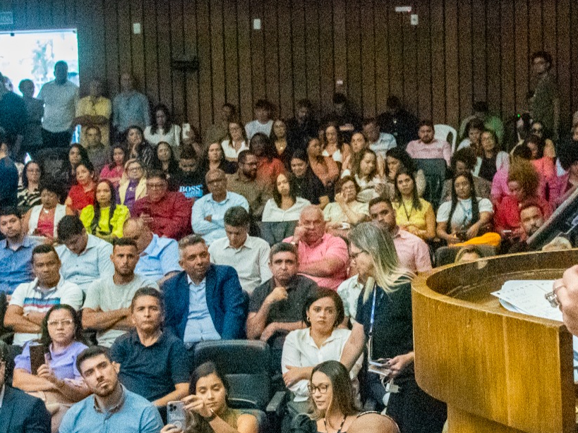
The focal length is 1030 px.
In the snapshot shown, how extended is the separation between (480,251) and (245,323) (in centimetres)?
136

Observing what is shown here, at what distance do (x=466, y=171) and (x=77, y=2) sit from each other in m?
6.04

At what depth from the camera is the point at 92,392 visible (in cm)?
443

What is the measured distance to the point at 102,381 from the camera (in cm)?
405

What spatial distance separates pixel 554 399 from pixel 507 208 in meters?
5.83

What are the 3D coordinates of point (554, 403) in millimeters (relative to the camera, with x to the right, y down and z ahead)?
(282, 200, 1079)

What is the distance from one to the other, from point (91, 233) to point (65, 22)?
4.88 m

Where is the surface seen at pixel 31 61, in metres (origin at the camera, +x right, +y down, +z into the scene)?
(-2.77, -1.68, 11.57)

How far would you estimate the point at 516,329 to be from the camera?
1.13 metres

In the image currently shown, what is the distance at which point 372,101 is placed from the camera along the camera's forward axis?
426 inches

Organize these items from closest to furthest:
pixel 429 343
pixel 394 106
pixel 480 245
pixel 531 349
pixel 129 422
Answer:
pixel 531 349 → pixel 429 343 → pixel 129 422 → pixel 480 245 → pixel 394 106

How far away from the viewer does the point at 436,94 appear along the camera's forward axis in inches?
419

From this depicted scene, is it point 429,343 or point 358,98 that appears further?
point 358,98

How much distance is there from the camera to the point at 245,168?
25.6 feet

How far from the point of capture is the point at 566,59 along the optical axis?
10329 millimetres

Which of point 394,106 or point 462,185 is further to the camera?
point 394,106

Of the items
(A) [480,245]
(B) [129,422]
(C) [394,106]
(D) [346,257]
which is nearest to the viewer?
(B) [129,422]

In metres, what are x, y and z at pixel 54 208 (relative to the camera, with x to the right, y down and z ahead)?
(-1.57, -0.05, 7.18)

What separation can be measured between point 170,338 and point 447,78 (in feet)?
21.8

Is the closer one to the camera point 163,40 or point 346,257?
point 346,257

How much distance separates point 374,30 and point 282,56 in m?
1.01

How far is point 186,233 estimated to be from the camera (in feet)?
23.4

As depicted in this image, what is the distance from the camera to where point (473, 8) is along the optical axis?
10474 mm
